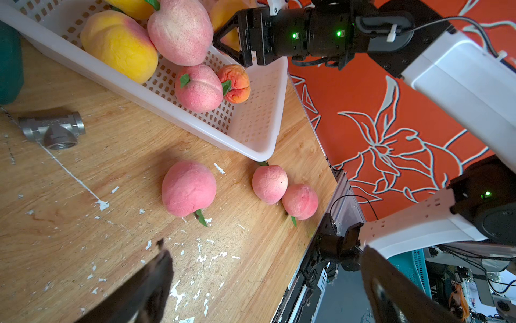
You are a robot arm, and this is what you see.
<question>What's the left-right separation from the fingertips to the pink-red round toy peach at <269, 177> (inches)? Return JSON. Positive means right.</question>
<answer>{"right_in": 0.7}</answer>
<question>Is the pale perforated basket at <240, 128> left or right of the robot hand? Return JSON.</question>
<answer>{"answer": "left"}</answer>
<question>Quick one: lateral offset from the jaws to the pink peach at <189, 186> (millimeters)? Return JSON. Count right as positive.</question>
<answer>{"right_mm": -94}</answer>
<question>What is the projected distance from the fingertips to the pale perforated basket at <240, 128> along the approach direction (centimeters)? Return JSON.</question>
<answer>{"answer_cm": 29.1}</answer>
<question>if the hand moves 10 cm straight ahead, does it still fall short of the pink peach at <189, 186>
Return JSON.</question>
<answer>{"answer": true}</answer>
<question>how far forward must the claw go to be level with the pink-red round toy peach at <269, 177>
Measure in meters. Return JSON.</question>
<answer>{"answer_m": 0.234}</answer>
